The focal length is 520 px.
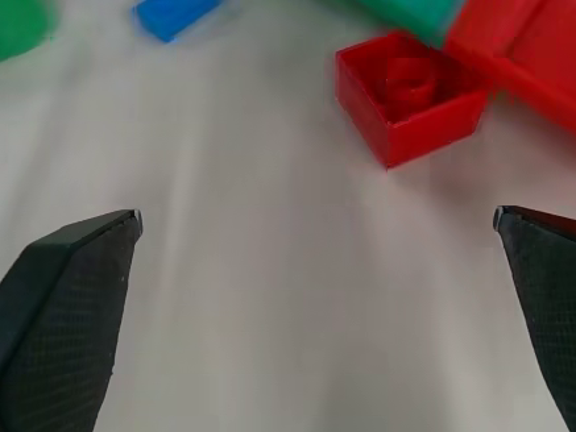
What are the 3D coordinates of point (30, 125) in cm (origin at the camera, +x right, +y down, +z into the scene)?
(-8.3, -2.9, 16.7)

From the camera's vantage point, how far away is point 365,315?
127 millimetres

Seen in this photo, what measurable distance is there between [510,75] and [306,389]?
90 millimetres

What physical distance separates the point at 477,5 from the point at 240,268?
0.088 metres

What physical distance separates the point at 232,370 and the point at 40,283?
0.209ft

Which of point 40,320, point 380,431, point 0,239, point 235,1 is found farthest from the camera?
point 235,1

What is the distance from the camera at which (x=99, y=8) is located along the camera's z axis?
195 mm

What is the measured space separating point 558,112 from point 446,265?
1.81 inches

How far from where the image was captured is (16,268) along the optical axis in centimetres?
7.1

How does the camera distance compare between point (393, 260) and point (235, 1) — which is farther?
point (235, 1)

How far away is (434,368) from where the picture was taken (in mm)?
119

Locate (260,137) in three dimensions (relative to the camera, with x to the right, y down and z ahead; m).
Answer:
(-0.008, -0.024, 0.157)

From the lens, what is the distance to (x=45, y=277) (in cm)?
6.9

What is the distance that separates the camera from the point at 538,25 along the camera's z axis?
0.120m

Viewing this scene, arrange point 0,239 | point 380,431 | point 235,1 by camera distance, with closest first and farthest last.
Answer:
1. point 380,431
2. point 0,239
3. point 235,1

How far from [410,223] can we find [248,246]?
43 mm

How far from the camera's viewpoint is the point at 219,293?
13.3cm

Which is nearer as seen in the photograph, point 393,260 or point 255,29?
point 393,260

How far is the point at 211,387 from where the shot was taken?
4.73 inches

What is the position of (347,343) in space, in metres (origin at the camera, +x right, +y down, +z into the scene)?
(0.014, 0.030, 0.124)

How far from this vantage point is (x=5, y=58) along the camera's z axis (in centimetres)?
18.5

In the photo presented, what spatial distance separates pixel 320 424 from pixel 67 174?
102 millimetres

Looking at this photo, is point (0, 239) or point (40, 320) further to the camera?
point (0, 239)
